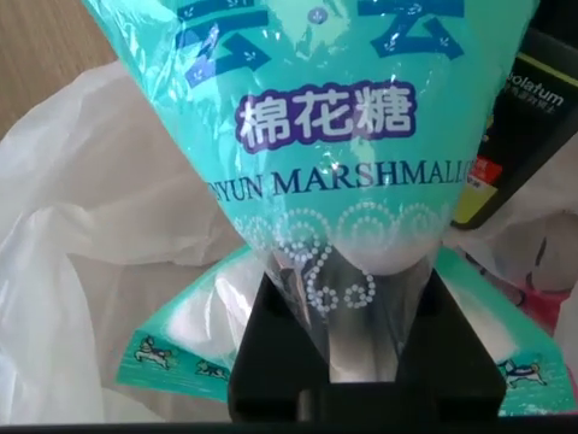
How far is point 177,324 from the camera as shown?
10.2cm

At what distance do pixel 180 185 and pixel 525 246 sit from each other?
16.4cm

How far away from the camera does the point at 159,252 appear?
192 mm

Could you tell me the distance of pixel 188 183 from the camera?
198 millimetres

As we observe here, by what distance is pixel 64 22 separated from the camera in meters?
0.28

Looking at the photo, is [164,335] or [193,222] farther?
[193,222]

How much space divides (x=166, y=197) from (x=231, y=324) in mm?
111

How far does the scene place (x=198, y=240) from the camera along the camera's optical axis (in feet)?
0.64

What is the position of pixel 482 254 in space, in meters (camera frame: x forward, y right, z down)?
(0.177, 0.089, 0.018)

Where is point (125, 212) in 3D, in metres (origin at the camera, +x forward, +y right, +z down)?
(0.187, -0.077, -0.002)

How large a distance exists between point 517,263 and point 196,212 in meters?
0.15

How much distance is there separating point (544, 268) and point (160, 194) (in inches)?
7.04

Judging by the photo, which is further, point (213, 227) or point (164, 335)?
point (213, 227)

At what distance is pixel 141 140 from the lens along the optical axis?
0.19 metres

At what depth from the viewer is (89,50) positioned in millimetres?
266

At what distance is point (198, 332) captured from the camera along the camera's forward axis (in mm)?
100

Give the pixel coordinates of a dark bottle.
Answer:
(544,121)
